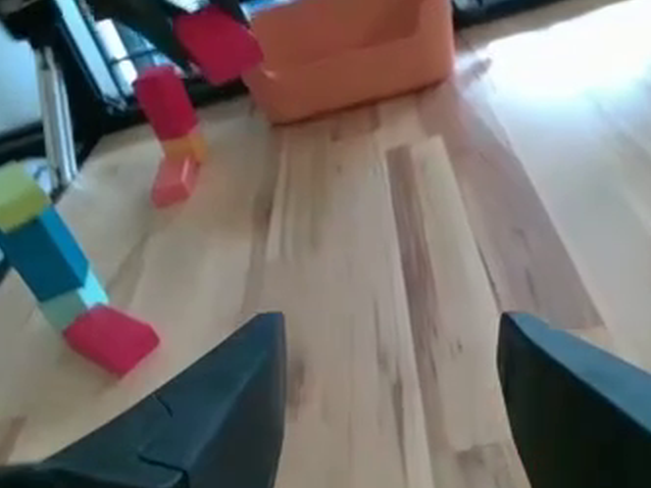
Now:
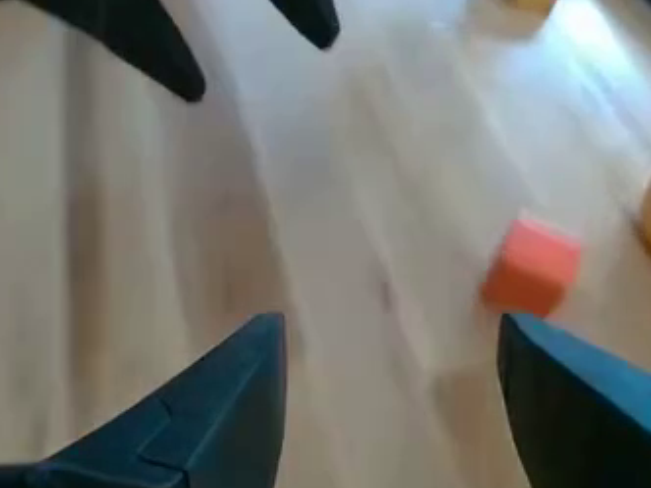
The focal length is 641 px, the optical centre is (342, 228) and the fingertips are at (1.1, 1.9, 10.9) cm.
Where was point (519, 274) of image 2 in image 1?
out of view
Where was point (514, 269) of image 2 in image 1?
out of view
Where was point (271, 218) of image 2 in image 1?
[558, 236]
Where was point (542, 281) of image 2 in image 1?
out of view
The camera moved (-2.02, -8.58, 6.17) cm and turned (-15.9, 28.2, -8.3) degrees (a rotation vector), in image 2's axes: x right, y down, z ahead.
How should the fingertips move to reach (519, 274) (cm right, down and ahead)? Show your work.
Same point in image 1: out of view, so can't triangulate
Depth ≈ 26.3 cm
Right of the camera = (x − centre x) × depth ÷ focal length = (519 − 342) × 26.3 ÷ 641 = 7.3 cm
Down from the camera = (y − centre y) × depth ÷ focal length = (274 − 228) × 26.3 ÷ 641 = 1.9 cm
Offset = (right, down, depth) − fingertips = (7.3, 1.9, 26.3) − (1.1, 1.9, 10.9) = (6.2, 0.0, 15.4) cm
Between the fingers? no
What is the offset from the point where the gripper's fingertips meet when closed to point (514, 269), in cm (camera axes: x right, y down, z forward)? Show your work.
Same point in image 1: out of view, so can't triangulate
Depth ≈ 26.1 cm
Right of the camera = (x − centre x) × depth ÷ focal length = (514 − 342) × 26.1 ÷ 641 = 7.0 cm
Down from the camera = (y − centre y) × depth ÷ focal length = (269 − 228) × 26.1 ÷ 641 = 1.7 cm
Offset = (right, down, depth) − fingertips = (7.0, 1.7, 26.1) − (1.1, 1.9, 10.9) = (5.9, -0.2, 15.2) cm
Between the fingers? no
